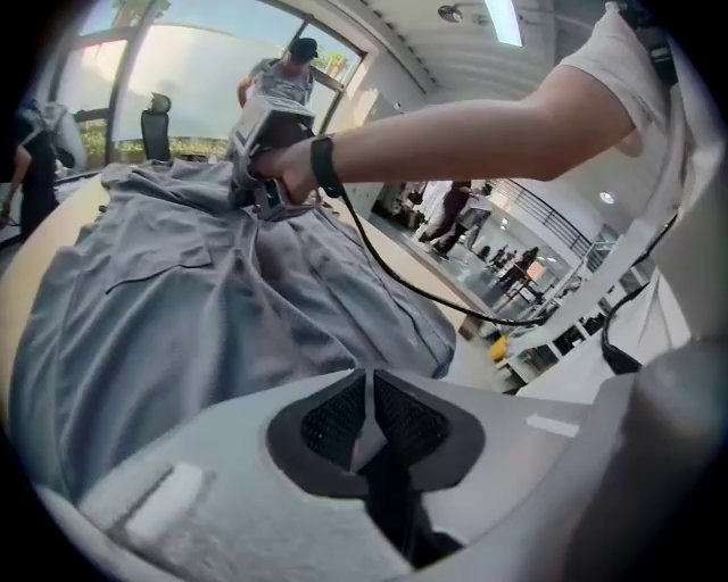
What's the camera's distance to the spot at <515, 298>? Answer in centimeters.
302.1 centimeters.

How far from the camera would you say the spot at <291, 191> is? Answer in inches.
7.5 inches.

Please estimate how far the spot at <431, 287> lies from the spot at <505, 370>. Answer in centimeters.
226.7 centimeters.

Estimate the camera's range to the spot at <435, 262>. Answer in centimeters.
273.1 centimeters.

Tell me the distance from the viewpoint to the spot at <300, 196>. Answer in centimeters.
19.8 centimeters.

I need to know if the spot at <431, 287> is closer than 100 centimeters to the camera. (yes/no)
Yes.

